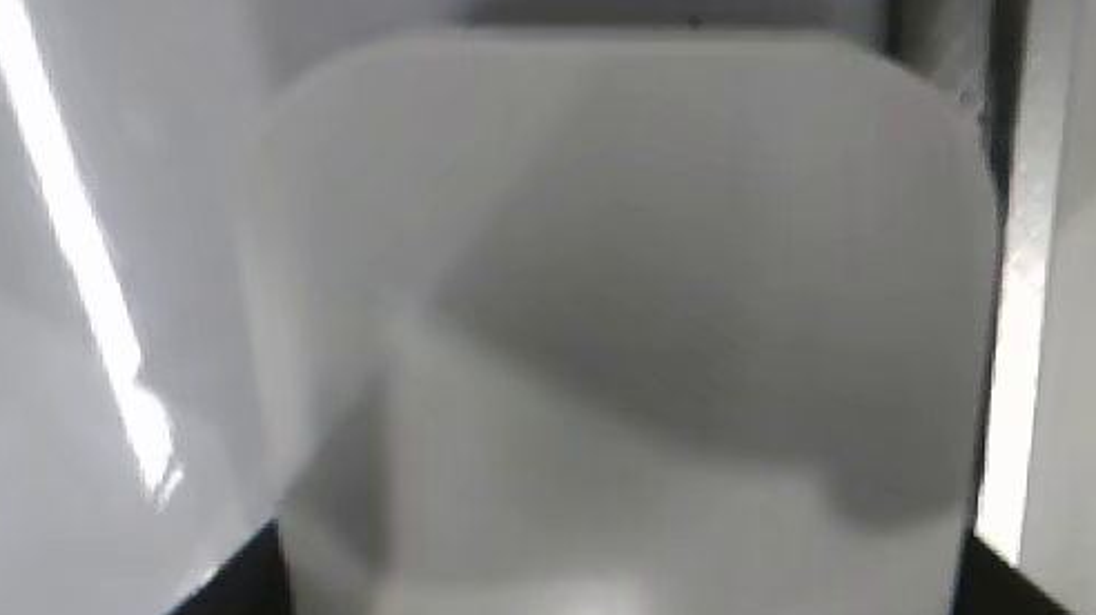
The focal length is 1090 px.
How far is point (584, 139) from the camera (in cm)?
8.8
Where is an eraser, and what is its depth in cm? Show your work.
Pixel: (627, 460)
Endpoints: (301, 477), (972, 477)
Apparent size = 972 - 301 = 671 px
Physical size: about 6.0 cm
Distance = focal length * physical size / apparent size = 1090 * 6.0 / 671 = 9.7 cm
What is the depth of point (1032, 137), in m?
0.115
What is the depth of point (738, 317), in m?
0.091
